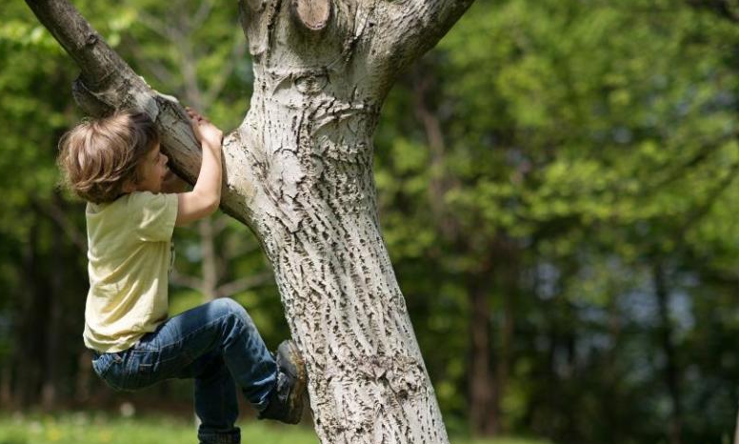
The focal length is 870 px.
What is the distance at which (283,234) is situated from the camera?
316 cm

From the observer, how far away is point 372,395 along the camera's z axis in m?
3.05

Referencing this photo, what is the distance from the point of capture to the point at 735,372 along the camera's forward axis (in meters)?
20.4

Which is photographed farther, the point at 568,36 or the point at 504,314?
the point at 504,314

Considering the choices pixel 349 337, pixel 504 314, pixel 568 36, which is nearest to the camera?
pixel 349 337

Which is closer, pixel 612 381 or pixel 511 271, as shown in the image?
pixel 511 271

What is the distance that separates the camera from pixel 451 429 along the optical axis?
18.6 meters

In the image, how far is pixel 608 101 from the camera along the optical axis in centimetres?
1629

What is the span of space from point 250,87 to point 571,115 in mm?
5812

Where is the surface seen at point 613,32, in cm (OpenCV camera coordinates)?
(405, -314, 1452)

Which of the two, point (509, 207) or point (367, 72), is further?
point (509, 207)

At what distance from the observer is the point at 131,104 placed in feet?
10.6

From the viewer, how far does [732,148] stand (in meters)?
14.3

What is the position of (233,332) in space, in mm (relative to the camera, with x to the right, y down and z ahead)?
(-524, 425, 3330)

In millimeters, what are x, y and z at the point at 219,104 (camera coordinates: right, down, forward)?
(-2303, -1804, 13311)

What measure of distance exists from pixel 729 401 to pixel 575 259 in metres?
5.41

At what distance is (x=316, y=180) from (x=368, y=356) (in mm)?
665

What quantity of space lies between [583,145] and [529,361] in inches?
325

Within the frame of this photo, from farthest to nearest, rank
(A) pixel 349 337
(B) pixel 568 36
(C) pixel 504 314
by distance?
(C) pixel 504 314 → (B) pixel 568 36 → (A) pixel 349 337

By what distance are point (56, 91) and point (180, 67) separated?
386 centimetres

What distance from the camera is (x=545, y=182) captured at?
13.6 meters

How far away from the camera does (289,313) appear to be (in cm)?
319

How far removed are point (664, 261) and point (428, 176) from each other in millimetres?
5144
